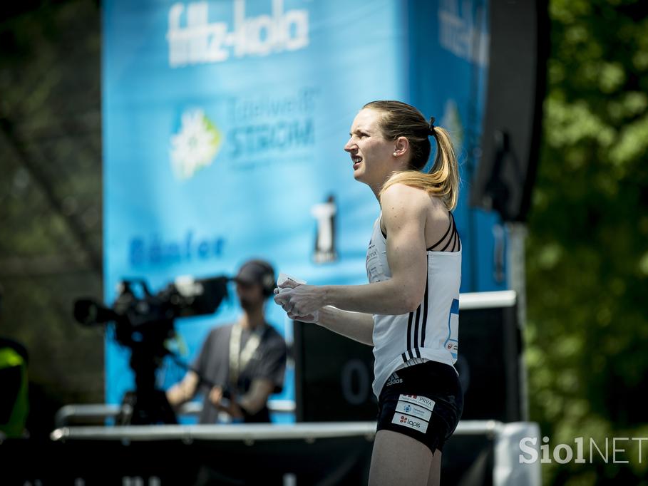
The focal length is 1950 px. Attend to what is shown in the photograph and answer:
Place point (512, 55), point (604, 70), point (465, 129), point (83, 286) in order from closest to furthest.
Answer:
point (512, 55)
point (465, 129)
point (83, 286)
point (604, 70)

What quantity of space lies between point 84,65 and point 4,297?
2878 millimetres

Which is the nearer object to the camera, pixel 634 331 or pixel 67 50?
pixel 67 50

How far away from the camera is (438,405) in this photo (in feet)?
19.3

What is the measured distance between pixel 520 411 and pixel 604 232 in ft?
65.9

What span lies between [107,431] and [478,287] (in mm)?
4672

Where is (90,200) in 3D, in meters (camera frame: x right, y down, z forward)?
(-2.69, -0.49, 22.45)

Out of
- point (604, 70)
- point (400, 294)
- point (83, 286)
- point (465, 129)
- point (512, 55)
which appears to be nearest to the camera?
point (400, 294)

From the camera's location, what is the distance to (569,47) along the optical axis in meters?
27.5

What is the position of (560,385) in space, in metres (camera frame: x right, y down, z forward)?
(3.59, 2.17, 29.63)

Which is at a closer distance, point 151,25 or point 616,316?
point 151,25

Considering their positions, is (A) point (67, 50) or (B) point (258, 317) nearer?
(B) point (258, 317)

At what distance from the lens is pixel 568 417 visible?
29614mm

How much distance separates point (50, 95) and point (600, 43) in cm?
858

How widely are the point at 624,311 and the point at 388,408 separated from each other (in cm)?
2244

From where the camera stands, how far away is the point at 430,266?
19.6ft

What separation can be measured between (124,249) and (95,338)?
282 inches

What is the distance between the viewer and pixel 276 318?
13.2m

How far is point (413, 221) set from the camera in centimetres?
580

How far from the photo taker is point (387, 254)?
5.83 metres

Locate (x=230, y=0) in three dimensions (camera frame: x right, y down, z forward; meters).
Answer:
(-0.70, -1.81, 14.54)

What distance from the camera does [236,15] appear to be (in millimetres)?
14481

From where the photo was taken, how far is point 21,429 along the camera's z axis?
1004 centimetres
